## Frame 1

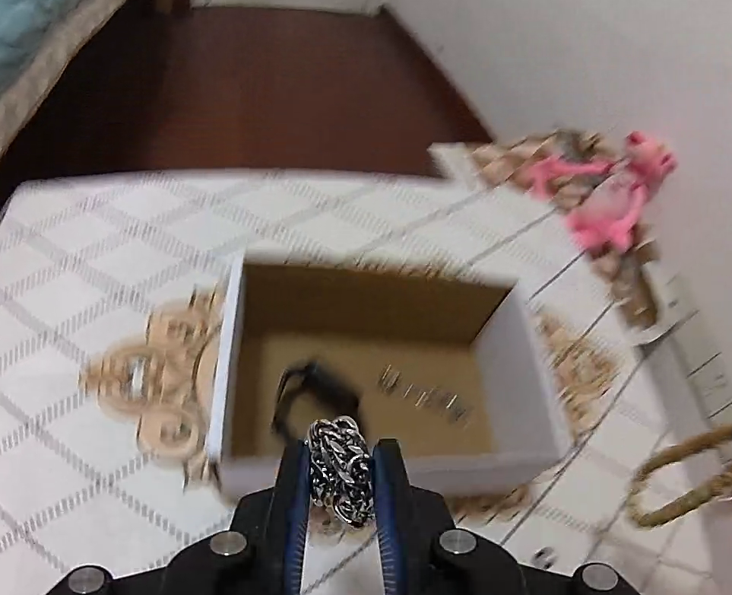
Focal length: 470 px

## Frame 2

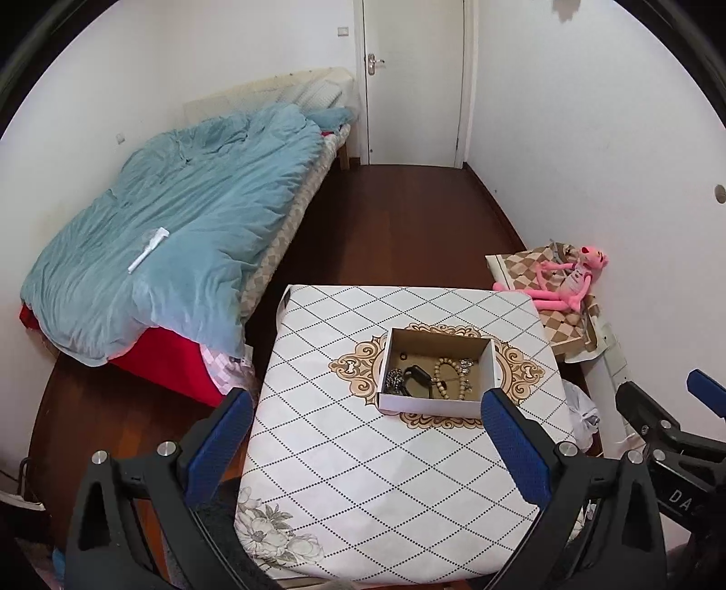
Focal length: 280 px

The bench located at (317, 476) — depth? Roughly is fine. about 36 cm
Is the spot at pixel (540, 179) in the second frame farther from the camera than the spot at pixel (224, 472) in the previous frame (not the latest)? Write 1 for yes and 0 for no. 1
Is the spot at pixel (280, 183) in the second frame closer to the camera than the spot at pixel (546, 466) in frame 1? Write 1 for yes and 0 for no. 0
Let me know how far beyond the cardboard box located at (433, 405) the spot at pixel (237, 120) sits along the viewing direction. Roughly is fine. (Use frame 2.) about 105 cm
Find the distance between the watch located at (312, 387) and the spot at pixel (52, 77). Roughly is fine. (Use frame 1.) about 68 cm
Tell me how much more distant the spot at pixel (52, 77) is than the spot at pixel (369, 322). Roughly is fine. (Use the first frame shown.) about 25 cm
